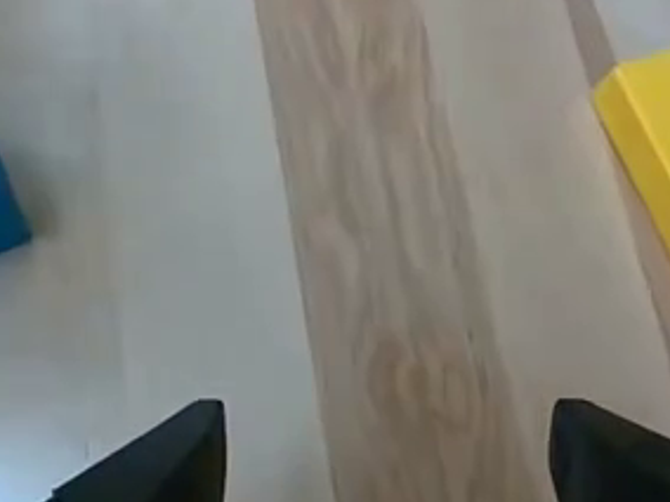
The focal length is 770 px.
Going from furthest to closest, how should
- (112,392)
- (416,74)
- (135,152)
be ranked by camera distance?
(416,74), (135,152), (112,392)

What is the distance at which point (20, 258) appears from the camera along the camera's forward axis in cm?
17.6

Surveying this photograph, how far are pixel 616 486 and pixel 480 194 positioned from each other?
124 millimetres

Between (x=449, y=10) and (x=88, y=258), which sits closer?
(x=88, y=258)

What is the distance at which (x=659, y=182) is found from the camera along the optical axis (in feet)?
0.648

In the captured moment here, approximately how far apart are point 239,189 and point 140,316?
0.040 m

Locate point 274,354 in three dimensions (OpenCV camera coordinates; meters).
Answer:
(-0.014, 0.024, 0.177)

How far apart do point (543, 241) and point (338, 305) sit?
0.187ft

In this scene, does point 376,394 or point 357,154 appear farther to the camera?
point 357,154

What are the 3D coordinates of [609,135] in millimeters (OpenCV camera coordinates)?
(75, -31, 213)

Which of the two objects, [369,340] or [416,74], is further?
[416,74]

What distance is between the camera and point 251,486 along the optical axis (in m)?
0.166

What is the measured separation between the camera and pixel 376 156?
20.0 centimetres

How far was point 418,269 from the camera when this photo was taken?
19.0 cm

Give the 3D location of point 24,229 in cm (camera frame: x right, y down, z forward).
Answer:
(-7.0, -0.5, 17.1)

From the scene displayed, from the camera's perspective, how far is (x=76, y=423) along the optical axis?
165mm

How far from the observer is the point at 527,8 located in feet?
0.736

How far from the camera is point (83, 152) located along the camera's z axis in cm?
18.8

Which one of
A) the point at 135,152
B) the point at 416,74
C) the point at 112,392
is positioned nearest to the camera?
the point at 112,392

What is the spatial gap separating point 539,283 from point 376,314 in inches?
1.70

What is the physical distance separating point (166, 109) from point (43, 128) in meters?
0.030

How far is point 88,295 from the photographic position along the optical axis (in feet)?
0.575

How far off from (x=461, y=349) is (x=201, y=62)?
9.9cm
